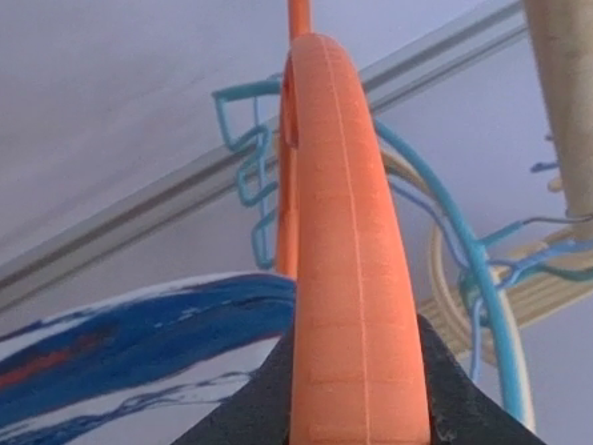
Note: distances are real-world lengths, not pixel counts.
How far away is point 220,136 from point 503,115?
0.230 m

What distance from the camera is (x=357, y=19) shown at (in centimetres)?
62.5

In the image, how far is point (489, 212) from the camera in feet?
2.224

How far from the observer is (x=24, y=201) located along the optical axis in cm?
66.2

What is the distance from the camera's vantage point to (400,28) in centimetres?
66.8

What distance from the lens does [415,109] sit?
0.713 m

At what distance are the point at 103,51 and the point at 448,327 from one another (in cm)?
27.9

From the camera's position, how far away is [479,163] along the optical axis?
687 mm

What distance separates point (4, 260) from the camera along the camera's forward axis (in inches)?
29.68

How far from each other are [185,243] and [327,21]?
239 millimetres

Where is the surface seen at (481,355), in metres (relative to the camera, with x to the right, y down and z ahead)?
(0.120, 0.085, 0.550)

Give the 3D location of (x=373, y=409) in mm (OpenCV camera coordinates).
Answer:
(9, 20, 93)

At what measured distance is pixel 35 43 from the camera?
1.583 feet
